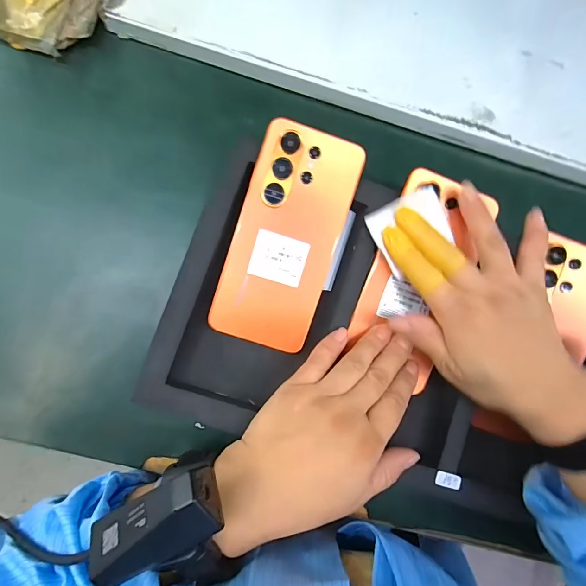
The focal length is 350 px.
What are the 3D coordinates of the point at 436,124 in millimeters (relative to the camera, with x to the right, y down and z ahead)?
(125, -147, 309)

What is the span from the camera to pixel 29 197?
29.7 centimetres

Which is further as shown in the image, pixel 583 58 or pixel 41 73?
pixel 583 58

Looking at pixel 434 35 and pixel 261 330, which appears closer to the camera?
pixel 261 330

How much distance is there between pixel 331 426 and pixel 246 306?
10.7cm

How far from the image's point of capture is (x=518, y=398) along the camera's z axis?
23.1cm

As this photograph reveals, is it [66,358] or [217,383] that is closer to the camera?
[217,383]

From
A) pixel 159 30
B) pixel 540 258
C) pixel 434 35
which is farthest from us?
pixel 434 35

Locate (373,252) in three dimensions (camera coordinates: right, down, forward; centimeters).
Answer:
(6.3, -3.2, 28.0)

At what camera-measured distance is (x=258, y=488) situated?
0.220 metres

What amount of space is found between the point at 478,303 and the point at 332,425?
0.426 feet

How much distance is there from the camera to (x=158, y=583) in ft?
0.635

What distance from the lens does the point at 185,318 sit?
0.263 m

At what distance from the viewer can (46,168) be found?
0.300m

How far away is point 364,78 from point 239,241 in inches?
7.09

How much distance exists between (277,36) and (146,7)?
108 millimetres

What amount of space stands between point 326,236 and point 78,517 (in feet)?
0.809

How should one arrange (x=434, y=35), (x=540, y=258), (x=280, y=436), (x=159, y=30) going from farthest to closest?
(x=434, y=35) → (x=159, y=30) → (x=540, y=258) → (x=280, y=436)

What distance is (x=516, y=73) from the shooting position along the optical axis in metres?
0.324

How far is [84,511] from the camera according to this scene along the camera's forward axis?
0.217 metres

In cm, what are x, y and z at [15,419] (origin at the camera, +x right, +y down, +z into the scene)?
(-22.1, 10.1, 28.0)

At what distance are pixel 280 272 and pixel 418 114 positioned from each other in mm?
185

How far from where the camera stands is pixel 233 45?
293mm
